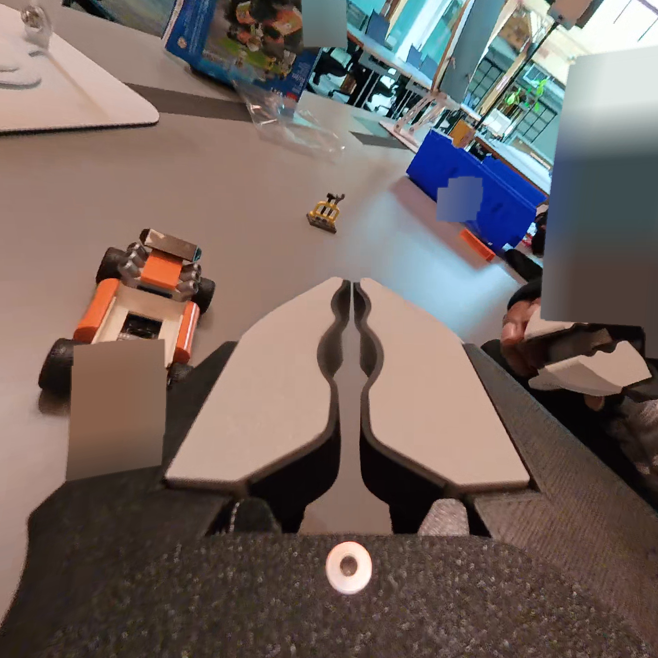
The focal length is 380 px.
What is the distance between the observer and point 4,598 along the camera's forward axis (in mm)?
121

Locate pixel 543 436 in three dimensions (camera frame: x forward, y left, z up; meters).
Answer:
(0.070, -0.041, -0.020)

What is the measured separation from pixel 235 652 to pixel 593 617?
42 millimetres

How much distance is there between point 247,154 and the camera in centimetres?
41.1

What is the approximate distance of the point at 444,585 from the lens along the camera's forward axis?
0.05 meters

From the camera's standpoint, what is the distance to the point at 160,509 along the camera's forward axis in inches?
2.47

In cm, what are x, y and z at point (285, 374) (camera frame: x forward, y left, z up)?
(8.7, 0.9, -1.0)

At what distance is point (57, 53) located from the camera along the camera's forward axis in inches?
13.14

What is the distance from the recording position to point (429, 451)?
69 mm

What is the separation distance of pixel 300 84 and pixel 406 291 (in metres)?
0.40

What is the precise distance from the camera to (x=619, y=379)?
8.37 inches

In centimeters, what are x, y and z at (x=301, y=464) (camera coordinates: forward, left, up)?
(6.9, 0.4, -2.4)

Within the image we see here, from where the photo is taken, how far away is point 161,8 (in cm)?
319.6

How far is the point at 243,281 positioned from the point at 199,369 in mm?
186

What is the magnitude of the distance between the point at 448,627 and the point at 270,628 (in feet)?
0.07

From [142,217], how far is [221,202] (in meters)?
0.08

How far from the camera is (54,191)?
0.23 m
